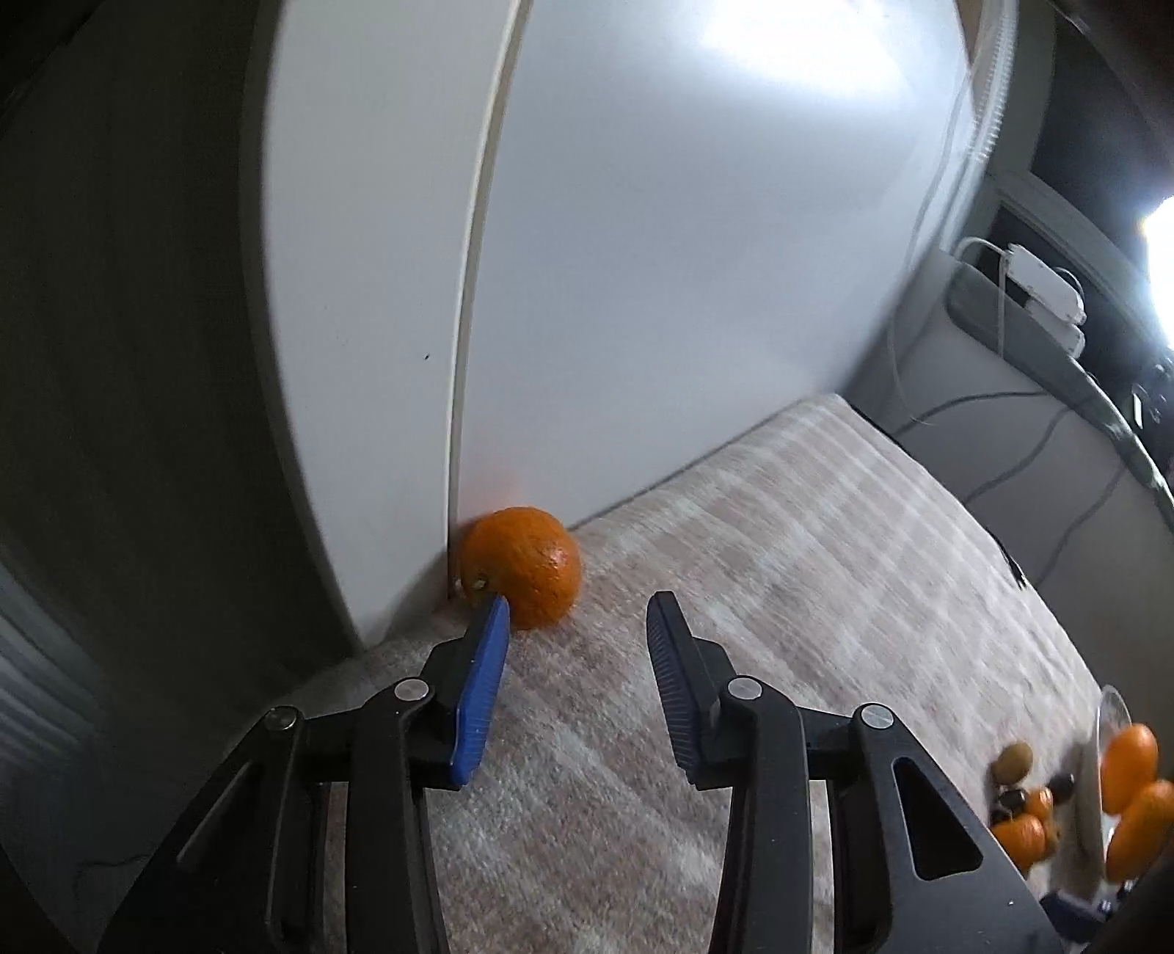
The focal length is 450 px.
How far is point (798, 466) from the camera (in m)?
0.25
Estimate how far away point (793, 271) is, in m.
0.17
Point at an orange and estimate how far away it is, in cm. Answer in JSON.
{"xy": [519, 555], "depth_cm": 13.0}
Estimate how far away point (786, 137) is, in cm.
10.7
